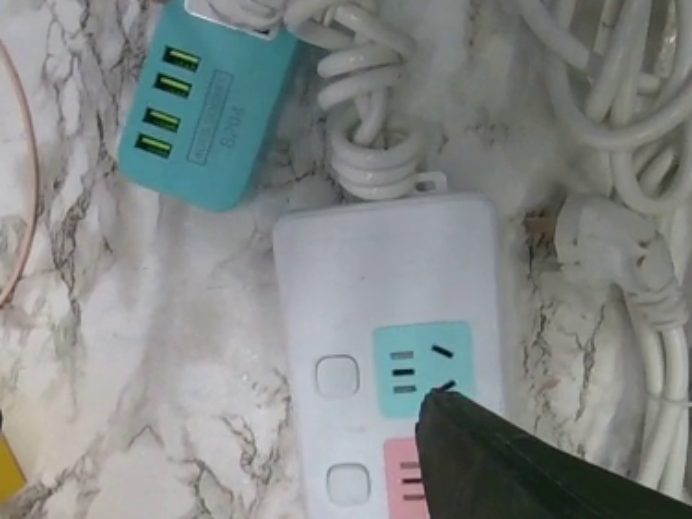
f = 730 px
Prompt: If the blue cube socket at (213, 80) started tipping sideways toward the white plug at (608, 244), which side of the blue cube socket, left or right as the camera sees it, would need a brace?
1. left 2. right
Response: 2

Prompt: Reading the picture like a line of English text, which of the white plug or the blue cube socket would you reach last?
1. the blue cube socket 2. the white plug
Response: 2

